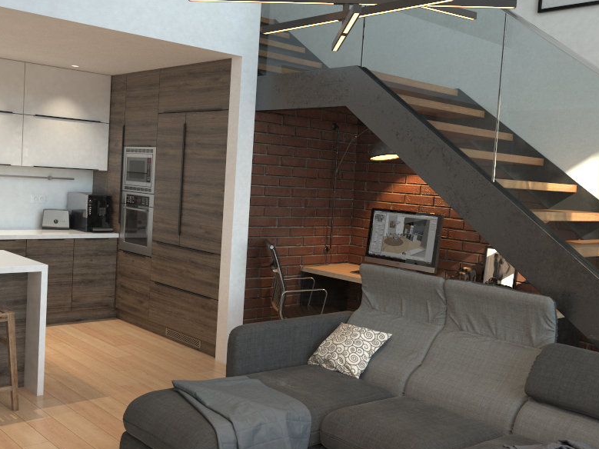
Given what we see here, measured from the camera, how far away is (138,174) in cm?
738

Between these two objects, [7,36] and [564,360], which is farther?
[7,36]

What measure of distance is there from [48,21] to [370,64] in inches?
82.5

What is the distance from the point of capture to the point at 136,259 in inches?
251

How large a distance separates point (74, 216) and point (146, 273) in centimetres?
109

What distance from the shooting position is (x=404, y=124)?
4280 millimetres

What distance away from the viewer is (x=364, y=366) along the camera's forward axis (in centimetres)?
389

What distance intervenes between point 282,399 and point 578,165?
1.91 meters

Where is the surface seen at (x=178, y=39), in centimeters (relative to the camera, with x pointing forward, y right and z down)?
(481, -86, -131)

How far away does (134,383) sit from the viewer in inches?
186

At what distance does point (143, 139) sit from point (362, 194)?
6.83 feet

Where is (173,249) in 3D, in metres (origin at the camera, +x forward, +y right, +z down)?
(5.91, -1.10, 0.22)

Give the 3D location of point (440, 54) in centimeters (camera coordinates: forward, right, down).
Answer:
(414, 85, -102)

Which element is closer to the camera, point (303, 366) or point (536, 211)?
point (536, 211)

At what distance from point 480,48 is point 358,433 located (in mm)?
2263

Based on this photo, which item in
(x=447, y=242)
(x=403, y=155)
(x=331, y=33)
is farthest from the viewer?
(x=447, y=242)

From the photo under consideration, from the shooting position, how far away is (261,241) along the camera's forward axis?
5517 mm

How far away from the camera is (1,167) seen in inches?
251

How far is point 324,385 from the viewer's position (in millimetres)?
3630

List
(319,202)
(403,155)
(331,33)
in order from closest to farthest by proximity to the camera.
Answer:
(403,155)
(331,33)
(319,202)

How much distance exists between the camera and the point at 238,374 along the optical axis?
12.4 feet

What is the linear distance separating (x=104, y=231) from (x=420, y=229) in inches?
121

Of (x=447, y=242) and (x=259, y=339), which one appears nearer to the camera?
(x=259, y=339)
